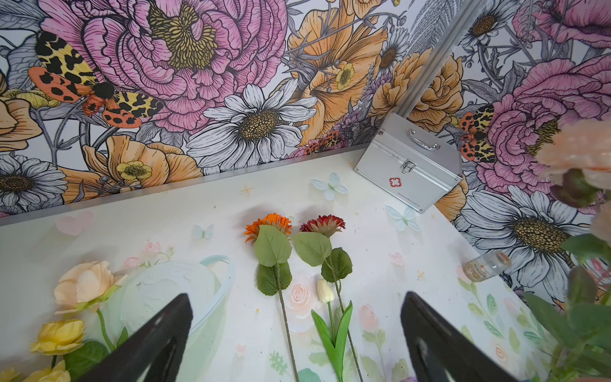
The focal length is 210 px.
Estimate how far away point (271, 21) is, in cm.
38.5
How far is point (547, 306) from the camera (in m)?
0.578
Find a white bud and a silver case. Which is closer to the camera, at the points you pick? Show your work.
White bud: pixel (325, 293), depth ≈ 42.4 cm
Silver case: pixel (395, 153), depth ≈ 62.7 cm
Depths: 42.4 < 62.7
Closer to the camera: white bud
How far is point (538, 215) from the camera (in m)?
0.567
